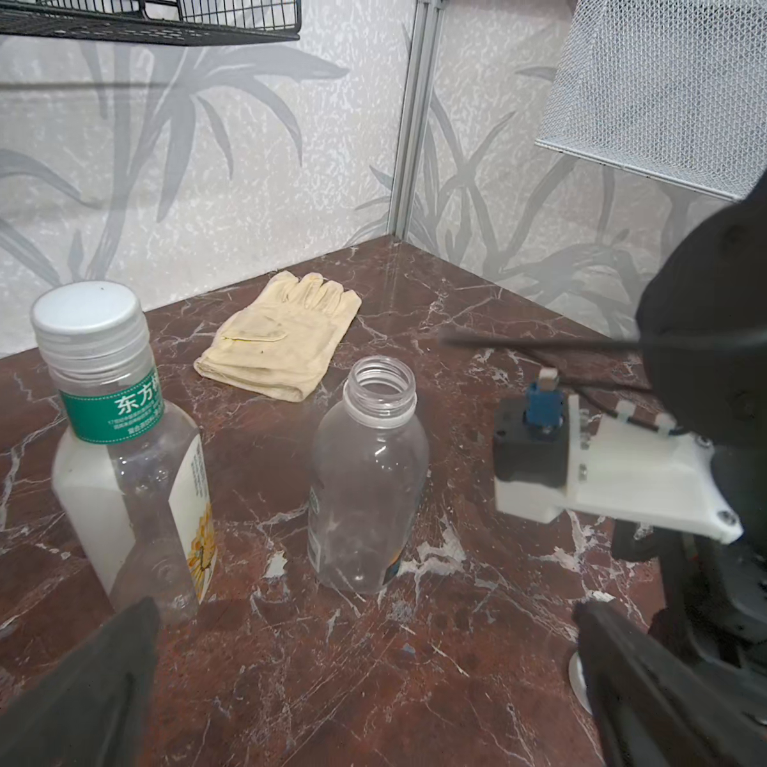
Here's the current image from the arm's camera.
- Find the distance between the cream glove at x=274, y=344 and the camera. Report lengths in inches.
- 20.2 inches
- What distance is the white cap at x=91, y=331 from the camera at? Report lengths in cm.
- 16.8 centimeters
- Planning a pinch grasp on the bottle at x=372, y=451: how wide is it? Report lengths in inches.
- 2.6 inches
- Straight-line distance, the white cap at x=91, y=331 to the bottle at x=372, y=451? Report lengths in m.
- 0.141 meters
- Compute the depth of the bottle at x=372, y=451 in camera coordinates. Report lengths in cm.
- 23.5 centimeters
